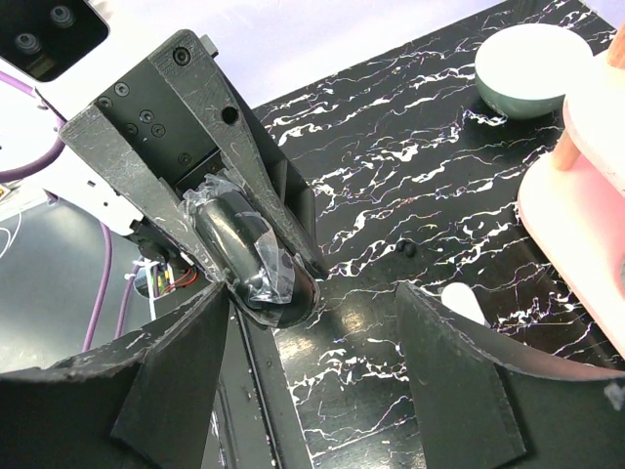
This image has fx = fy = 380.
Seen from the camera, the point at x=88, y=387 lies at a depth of 5.7 centimetres.
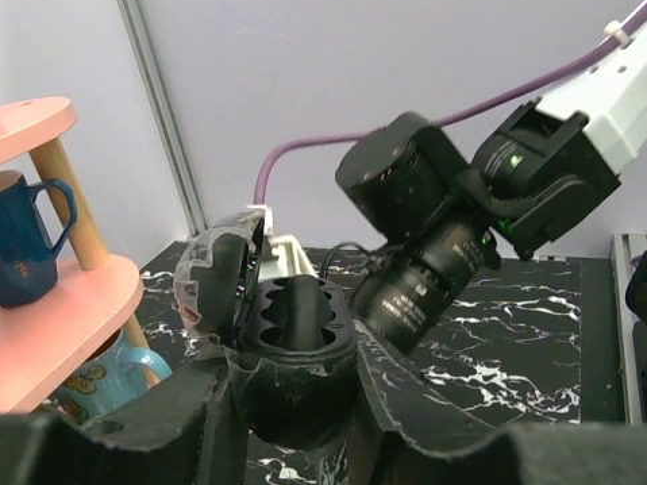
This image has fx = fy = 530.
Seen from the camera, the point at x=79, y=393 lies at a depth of 47.8 centimetres.
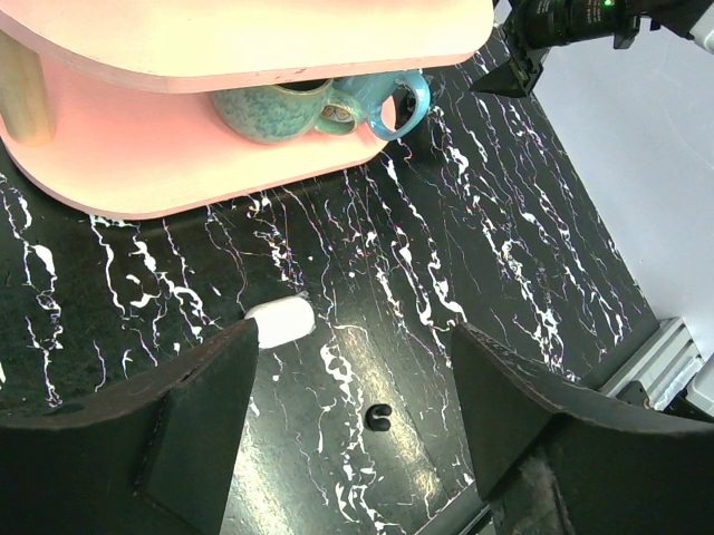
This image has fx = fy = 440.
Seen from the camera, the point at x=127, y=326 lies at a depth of 35.3 centimetres.
